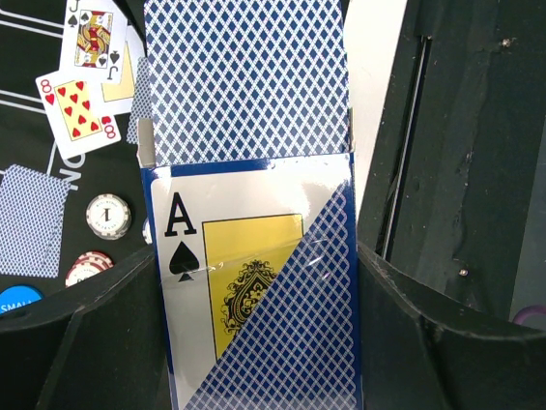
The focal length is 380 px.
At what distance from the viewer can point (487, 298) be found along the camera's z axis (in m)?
0.39

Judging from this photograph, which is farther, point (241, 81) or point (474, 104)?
point (474, 104)

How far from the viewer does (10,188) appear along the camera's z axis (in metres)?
0.38

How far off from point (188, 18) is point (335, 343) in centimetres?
11.3

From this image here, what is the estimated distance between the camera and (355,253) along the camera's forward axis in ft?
0.40

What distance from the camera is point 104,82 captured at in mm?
381

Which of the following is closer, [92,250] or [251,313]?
[251,313]

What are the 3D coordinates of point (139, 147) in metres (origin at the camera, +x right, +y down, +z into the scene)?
(-0.041, -0.018, 0.117)

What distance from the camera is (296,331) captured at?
12.2 cm

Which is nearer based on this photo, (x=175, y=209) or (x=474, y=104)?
(x=175, y=209)

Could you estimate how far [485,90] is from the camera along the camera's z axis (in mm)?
390

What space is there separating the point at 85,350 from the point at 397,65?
0.40 metres

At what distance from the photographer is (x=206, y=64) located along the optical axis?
4.64 inches

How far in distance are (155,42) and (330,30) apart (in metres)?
0.06

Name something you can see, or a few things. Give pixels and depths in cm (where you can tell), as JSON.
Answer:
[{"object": "blue disc", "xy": [15, 302]}, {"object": "deck", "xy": [260, 286], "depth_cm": 12.1}]

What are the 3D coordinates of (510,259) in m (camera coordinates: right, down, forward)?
(0.246, 0.056, 0.387)

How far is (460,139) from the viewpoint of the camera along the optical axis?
38.9cm

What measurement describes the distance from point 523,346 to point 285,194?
0.271 feet
